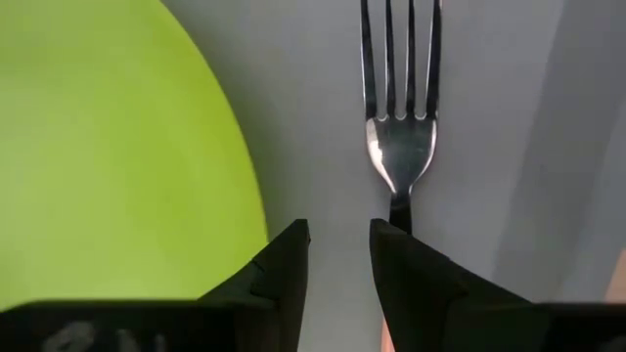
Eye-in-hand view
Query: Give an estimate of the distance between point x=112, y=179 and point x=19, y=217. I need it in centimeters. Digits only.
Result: 7.0
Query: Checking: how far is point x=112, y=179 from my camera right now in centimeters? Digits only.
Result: 14.6
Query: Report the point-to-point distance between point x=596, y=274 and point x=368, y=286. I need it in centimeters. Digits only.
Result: 7.4
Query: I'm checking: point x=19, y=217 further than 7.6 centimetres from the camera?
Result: Yes.
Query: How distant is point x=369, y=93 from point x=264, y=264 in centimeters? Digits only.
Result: 7.0
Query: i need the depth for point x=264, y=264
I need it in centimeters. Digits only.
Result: 6.9
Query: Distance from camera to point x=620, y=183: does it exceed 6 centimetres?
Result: Yes.
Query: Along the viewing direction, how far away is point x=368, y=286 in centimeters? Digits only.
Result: 12.5
